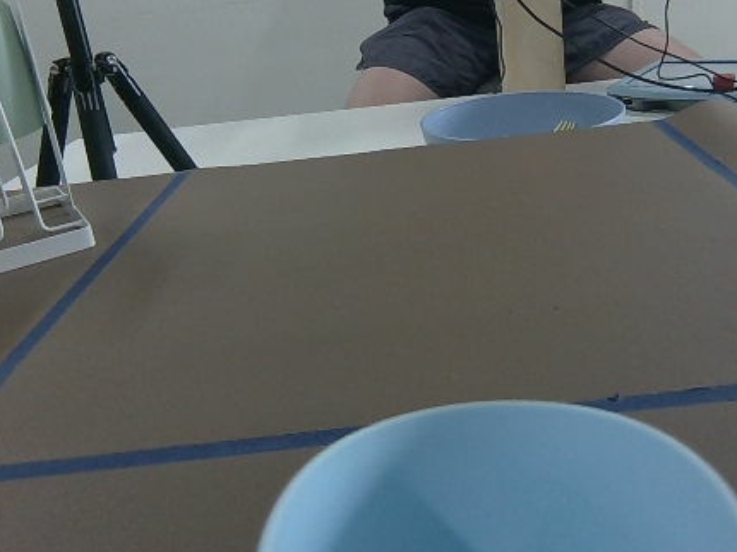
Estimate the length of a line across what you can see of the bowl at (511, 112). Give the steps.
Actual size ≈ 19.7 cm
Opposite edges: (420, 124), (621, 102)
Size in pixels = sqrt((621 - 420)^2 + (124 - 102)^2) = 202 px
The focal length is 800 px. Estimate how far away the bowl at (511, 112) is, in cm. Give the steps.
Depth = focal length * actual size / size in pixels = 800 * 19.7 / 202 = 78.0 cm
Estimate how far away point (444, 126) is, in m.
0.80
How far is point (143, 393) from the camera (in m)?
0.34
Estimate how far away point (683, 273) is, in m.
0.39
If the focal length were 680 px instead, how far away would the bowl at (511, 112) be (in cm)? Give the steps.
Depth = focal length * actual size / size in pixels = 680 * 19.7 / 202 = 66.3 cm
